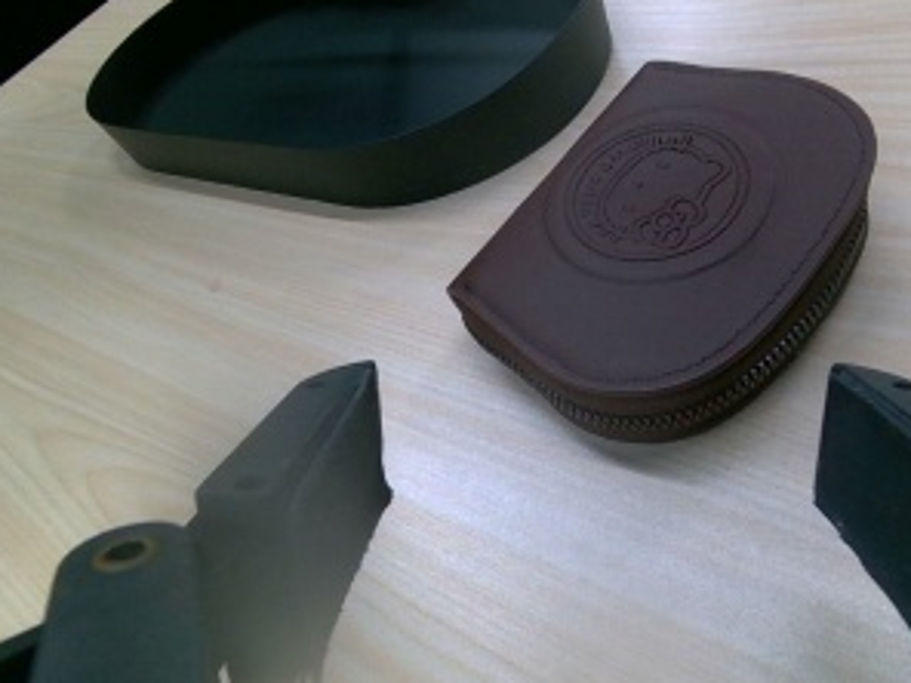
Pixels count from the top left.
Checking the brown zip pouch seen at <647, 290> against the black oval tray seen at <352, 99>, the farther from the camera turns out to be the black oval tray.
Edge to edge, the brown zip pouch seen at <647, 290> spans 4.3 inches.
